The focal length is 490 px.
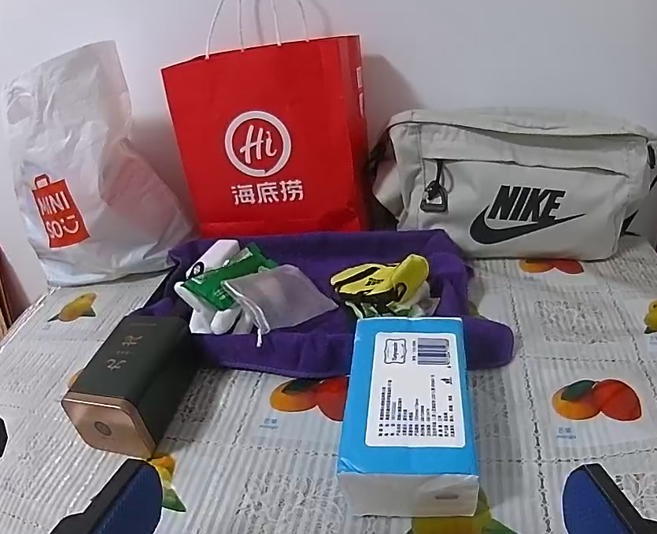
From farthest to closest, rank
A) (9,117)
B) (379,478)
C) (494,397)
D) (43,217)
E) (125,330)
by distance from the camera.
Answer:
(43,217), (9,117), (125,330), (494,397), (379,478)

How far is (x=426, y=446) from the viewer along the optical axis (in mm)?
284

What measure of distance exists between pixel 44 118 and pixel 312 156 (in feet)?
1.15

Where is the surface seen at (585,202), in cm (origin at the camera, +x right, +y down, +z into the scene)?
(30.7, -8.5, 52.5)

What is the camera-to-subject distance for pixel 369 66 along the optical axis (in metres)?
0.64

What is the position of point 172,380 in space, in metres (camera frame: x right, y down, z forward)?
(-0.141, 0.099, 0.410)

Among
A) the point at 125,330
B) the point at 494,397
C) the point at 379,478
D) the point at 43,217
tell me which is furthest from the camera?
the point at 43,217

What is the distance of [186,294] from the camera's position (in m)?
0.48

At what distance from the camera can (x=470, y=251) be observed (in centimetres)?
58.2

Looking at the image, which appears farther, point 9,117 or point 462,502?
point 9,117

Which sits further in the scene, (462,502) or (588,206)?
(588,206)

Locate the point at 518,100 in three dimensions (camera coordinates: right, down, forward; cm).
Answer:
(26.5, -24.5, 62.6)

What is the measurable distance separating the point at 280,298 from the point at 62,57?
40.1 cm

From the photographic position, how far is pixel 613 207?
1.712 feet

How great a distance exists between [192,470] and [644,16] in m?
0.80

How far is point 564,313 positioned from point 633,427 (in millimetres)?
168

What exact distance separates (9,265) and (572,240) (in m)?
1.05

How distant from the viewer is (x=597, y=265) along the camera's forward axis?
1.809 ft

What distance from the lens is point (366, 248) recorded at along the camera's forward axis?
602 millimetres

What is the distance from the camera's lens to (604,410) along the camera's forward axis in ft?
1.14

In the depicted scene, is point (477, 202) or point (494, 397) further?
point (477, 202)

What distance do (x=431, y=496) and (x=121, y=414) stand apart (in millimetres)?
244

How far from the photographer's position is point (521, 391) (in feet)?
1.27
